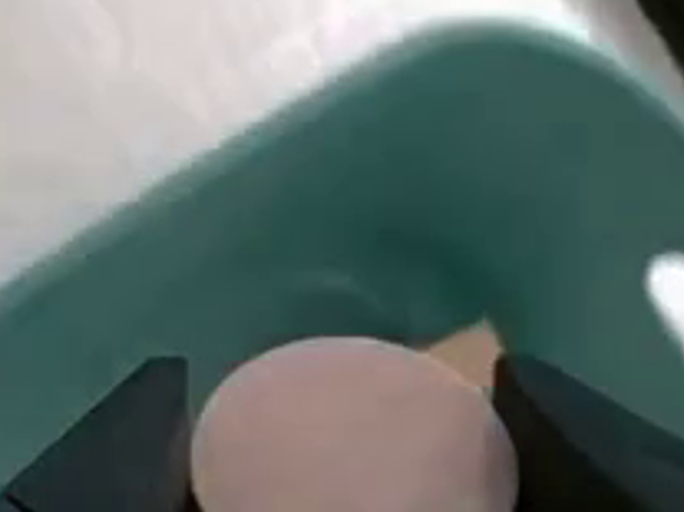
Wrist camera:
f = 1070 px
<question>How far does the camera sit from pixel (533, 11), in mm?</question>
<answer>238 mm</answer>
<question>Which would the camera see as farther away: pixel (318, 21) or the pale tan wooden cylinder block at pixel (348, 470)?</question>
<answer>pixel (318, 21)</answer>
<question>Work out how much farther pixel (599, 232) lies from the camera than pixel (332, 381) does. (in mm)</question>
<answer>65 mm</answer>
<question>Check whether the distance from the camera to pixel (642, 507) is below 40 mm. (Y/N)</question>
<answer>N</answer>
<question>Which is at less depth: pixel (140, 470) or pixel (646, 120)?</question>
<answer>pixel (140, 470)</answer>
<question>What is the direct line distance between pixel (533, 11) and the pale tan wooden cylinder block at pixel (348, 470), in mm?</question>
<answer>167 mm</answer>
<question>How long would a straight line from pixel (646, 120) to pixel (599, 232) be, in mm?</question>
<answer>25 mm</answer>
